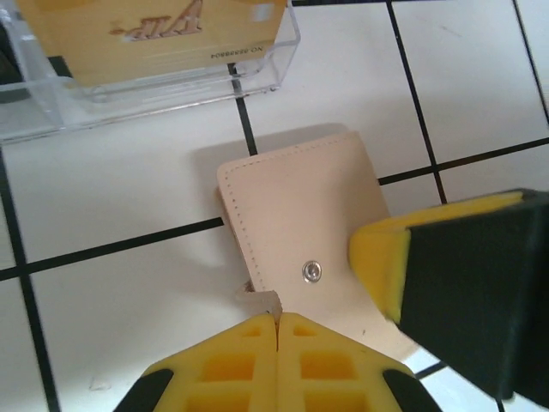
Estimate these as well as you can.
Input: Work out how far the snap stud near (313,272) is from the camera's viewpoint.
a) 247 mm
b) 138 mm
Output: b) 138 mm
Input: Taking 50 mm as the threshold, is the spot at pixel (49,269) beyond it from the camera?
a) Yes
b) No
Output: a) Yes
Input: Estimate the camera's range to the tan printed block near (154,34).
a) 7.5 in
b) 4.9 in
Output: b) 4.9 in
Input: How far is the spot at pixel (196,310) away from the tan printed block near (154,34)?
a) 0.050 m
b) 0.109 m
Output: b) 0.109 m
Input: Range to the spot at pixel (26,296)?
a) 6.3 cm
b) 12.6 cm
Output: b) 12.6 cm
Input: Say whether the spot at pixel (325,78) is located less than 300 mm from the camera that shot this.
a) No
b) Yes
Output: b) Yes
